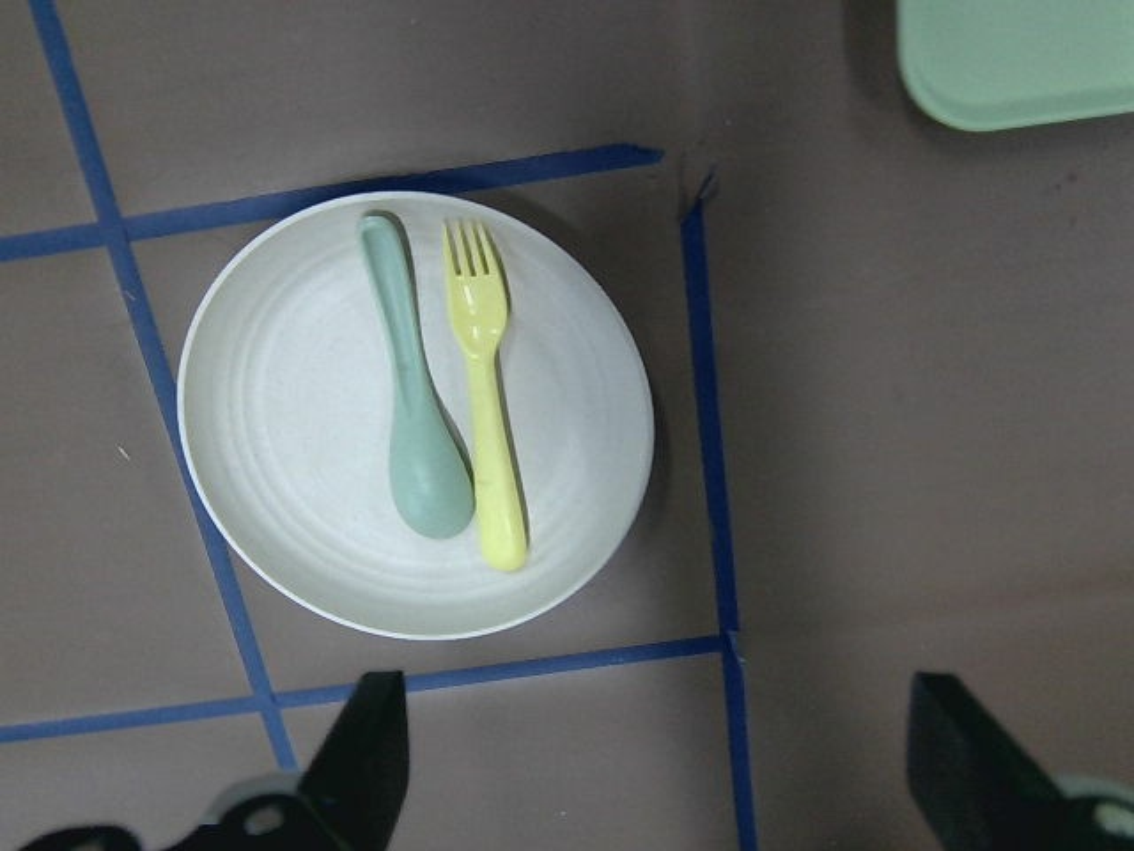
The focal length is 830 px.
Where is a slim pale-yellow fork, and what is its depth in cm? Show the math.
Position in the image: (479, 293)
Endpoints: (471, 222), (499, 568)
Size in pixels = sqrt((499 - 471)^2 + (568 - 222)^2) = 347 px
Actual size: about 16.0 cm
Distance from the camera = focal length * actual size / size in pixels = 830 * 16.0 / 347 = 38.3 cm
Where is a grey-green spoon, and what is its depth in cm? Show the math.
Position in the image: (431, 483)
Endpoints: (363, 216), (443, 536)
Size in pixels = sqrt((443 - 363)^2 + (536 - 216)^2) = 330 px
Actual size: about 14.9 cm
Distance from the camera = focal length * actual size / size in pixels = 830 * 14.9 / 330 = 37.5 cm
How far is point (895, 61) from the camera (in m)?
0.329
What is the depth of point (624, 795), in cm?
46.1
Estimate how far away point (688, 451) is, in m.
0.388
